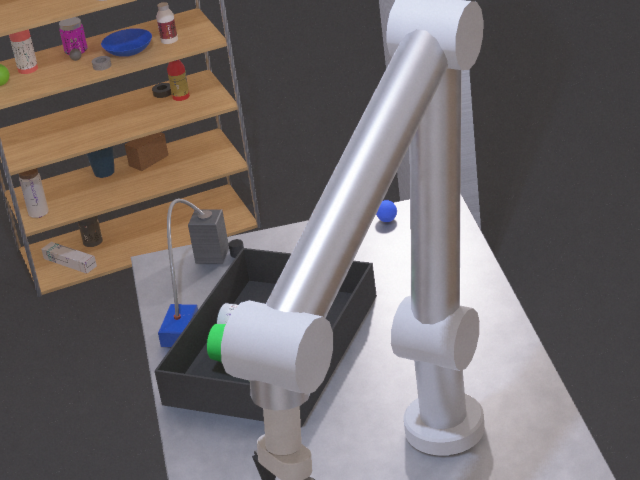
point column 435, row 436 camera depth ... 8.0 ft
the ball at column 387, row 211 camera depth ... 9.9 ft
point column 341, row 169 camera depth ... 6.7 ft
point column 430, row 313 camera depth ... 7.7 ft
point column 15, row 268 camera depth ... 15.4 ft
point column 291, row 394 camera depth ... 6.4 ft
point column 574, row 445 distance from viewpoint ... 8.0 ft
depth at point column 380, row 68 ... 18.1 ft
